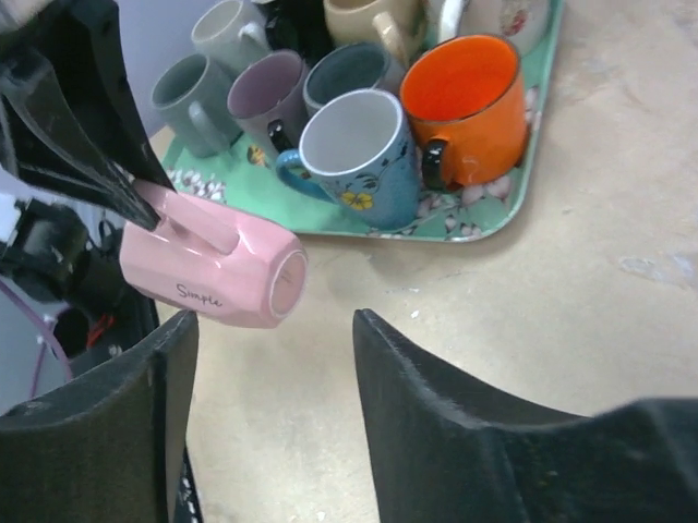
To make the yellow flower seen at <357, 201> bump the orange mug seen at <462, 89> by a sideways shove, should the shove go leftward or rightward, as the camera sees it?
Rightward
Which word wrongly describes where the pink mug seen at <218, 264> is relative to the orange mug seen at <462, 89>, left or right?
Right
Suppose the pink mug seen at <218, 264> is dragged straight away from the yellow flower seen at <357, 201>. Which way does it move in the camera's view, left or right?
Left
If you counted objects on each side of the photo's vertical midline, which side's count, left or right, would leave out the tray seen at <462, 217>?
Left
